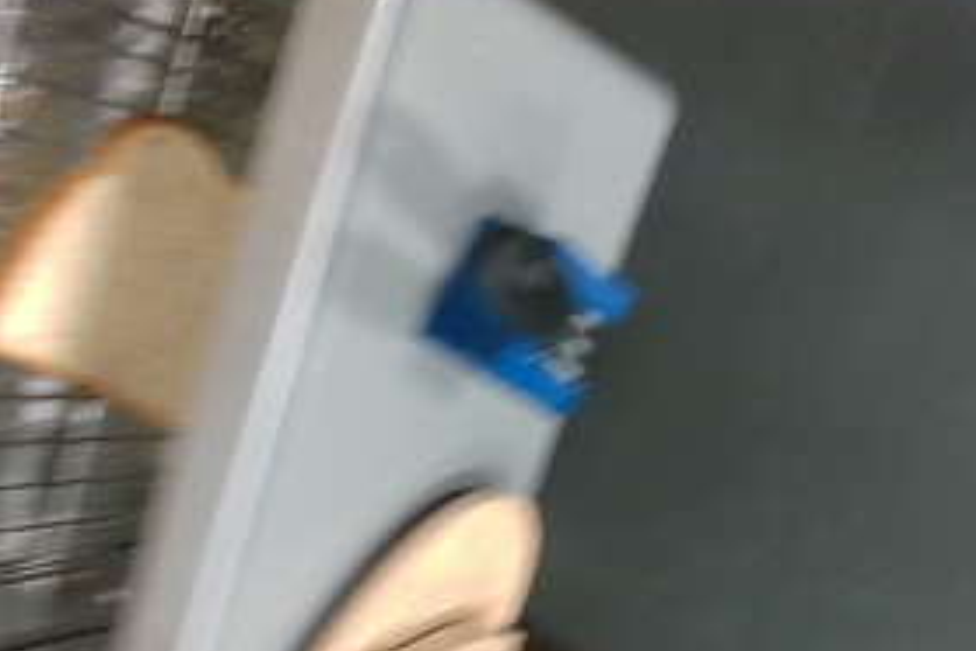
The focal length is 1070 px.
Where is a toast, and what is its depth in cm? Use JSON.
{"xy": [120, 260], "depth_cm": 36.9}
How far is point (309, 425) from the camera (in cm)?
33.0
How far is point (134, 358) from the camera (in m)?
0.39
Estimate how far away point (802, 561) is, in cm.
57.5
